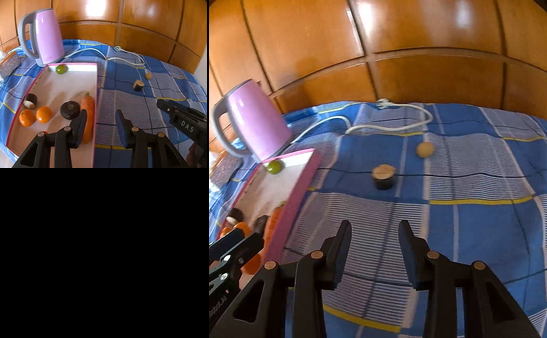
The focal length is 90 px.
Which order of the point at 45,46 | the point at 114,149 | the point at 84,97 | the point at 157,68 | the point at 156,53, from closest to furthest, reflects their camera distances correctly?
the point at 114,149 < the point at 84,97 < the point at 45,46 < the point at 157,68 < the point at 156,53

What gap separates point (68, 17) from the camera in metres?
0.36

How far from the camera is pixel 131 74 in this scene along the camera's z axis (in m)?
0.32

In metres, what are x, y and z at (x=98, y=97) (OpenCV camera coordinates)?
(-0.014, 0.035, 0.223)

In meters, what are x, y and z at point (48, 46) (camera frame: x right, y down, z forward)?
(-0.206, -0.145, 0.273)

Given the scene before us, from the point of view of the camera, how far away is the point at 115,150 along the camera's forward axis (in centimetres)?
13.3

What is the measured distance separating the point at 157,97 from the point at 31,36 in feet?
1.60

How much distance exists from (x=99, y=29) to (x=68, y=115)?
0.44 meters

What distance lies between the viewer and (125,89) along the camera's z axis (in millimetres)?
260

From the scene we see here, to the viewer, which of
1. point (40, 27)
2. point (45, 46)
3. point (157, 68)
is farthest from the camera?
point (157, 68)

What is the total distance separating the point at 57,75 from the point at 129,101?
241 mm

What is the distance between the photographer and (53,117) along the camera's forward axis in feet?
0.55

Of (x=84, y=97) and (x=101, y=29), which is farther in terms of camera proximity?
(x=101, y=29)

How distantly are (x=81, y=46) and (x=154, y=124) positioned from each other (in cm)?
48.4

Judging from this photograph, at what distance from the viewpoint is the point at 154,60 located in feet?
1.44

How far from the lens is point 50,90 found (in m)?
0.22

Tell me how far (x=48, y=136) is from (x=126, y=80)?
0.878 ft

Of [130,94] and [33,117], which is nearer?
[33,117]

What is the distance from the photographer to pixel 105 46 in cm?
44.7

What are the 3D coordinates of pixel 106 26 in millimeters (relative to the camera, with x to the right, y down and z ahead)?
(19, -303, 406)

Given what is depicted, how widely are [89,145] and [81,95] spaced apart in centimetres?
12.1

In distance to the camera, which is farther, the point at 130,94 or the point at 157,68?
the point at 157,68

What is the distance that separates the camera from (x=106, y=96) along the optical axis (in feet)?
0.76
